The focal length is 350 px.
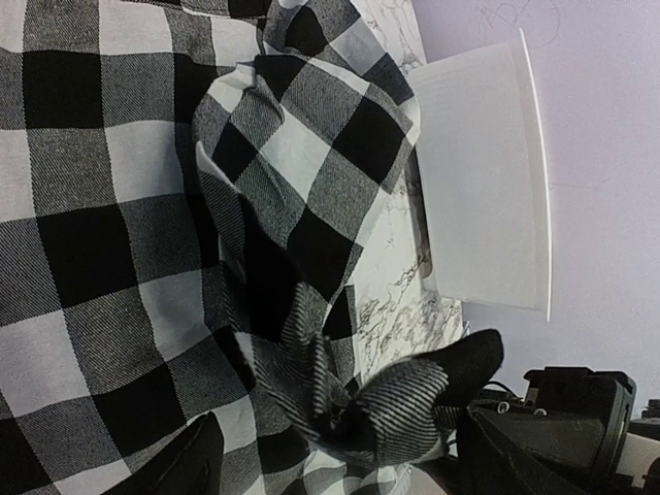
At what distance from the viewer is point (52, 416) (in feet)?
0.34

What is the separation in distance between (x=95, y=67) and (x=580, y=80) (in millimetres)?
642

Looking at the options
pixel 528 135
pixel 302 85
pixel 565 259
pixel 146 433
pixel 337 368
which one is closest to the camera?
pixel 146 433

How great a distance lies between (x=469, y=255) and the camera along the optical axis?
1.298 ft

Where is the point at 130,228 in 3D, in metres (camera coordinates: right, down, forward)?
(-0.095, -0.012, 0.142)

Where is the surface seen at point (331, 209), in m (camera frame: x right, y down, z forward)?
(-0.003, -0.025, 0.195)

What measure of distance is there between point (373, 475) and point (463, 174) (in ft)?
1.09

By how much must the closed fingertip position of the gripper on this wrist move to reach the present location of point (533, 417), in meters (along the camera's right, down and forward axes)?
(0.068, 0.004, 0.006)

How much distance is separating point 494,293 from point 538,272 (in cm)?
6.6

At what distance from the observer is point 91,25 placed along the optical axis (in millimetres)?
116

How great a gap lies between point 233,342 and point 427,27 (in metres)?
0.63

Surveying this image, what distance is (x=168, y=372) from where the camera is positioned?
0.14 metres

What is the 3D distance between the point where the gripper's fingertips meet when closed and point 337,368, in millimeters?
162

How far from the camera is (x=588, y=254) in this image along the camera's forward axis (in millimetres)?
516

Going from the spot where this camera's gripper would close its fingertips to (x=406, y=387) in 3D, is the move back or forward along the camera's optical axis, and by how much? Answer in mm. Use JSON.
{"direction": "back", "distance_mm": 26}

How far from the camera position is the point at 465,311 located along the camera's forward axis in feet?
2.27

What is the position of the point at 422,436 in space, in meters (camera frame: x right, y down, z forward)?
(0.020, 0.043, 0.072)

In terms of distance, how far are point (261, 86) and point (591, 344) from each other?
2.352 feet

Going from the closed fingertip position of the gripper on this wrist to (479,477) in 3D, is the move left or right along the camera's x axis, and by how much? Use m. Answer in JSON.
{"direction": "right", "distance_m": 0.038}

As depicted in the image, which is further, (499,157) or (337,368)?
(499,157)

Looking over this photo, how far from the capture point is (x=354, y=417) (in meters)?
0.06

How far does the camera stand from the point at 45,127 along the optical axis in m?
0.11

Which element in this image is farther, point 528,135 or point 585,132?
point 585,132

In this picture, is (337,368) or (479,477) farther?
(337,368)

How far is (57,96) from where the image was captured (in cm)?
11.1

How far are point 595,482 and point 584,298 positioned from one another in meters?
0.58

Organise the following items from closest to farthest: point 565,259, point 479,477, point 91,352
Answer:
point 479,477 → point 91,352 → point 565,259
